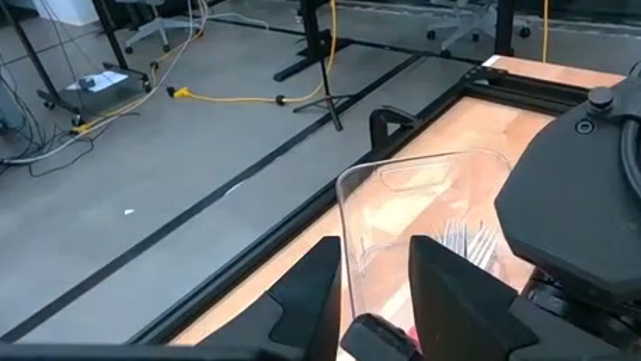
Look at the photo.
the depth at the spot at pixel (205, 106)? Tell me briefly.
In camera coordinates, the spot at pixel (205, 106) has a depth of 294 centimeters.
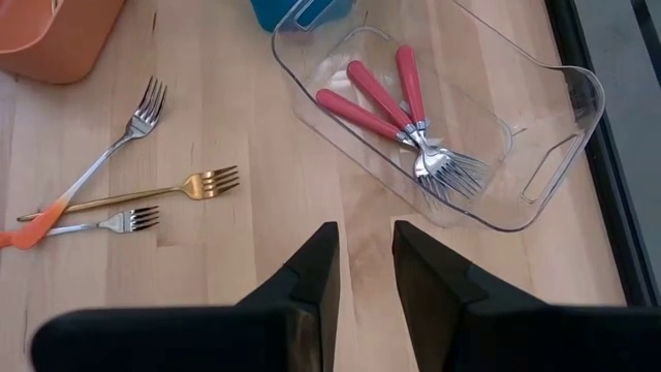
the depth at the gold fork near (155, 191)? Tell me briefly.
In camera coordinates, the gold fork near (155, 191) has a depth of 33 centimeters.
